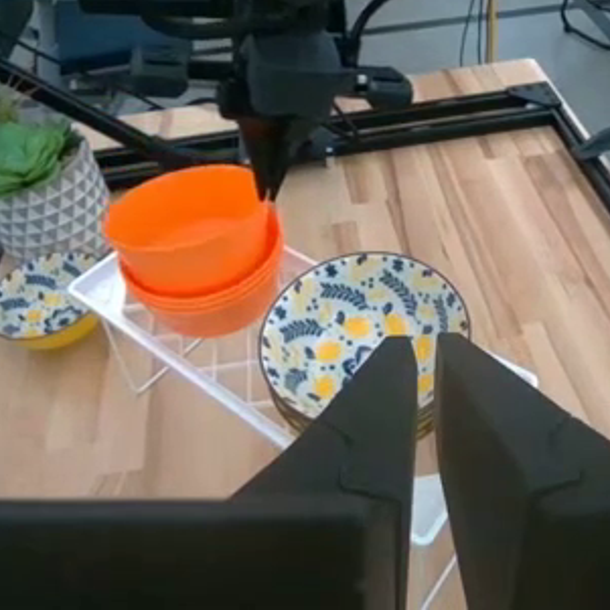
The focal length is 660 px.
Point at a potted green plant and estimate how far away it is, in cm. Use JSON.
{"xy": [33, 177], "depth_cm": 67.6}
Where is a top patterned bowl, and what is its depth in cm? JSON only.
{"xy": [371, 296], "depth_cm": 43.1}
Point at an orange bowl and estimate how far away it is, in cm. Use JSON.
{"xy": [195, 266], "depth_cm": 45.5}
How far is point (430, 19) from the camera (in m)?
2.993
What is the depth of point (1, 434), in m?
0.610
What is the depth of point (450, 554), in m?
0.505
